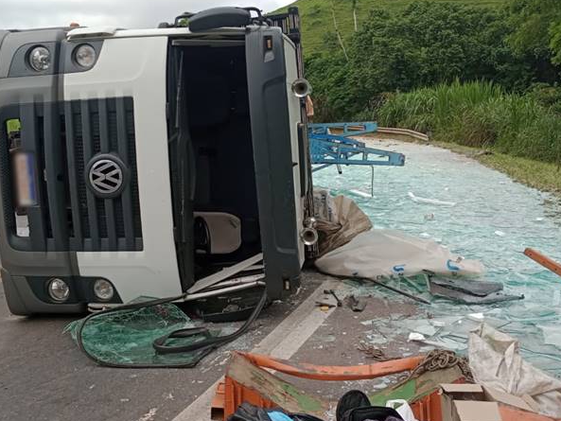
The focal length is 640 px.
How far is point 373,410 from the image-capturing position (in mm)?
2514

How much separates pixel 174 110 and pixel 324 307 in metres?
1.82

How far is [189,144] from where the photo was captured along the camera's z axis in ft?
14.6

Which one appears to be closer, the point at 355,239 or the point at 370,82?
the point at 355,239

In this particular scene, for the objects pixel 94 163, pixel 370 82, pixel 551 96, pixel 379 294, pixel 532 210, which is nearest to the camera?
pixel 94 163

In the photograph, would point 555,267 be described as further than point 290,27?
No

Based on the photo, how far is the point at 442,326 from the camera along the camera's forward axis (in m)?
4.28

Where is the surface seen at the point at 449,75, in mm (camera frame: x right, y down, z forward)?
(8463, -6786, 32591)

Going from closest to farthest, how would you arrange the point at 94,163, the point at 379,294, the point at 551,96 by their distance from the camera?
the point at 94,163
the point at 379,294
the point at 551,96

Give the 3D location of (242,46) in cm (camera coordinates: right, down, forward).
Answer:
(-29, -124, 480)

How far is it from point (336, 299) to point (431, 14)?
32670mm

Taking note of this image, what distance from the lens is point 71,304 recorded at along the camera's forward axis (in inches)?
171

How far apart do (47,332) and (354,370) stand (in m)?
2.21

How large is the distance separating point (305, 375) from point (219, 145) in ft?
9.82

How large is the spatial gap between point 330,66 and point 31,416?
123 feet

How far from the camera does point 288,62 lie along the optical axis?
14.6 feet

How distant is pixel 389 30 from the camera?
116ft

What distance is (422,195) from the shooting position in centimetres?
1001

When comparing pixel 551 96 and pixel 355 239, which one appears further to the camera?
pixel 551 96

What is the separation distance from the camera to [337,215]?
6.15 m

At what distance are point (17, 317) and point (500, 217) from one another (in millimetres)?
5890

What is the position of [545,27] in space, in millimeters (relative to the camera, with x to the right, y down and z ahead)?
(8390, -5801, 20842)

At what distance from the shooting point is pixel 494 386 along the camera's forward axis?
10.4ft
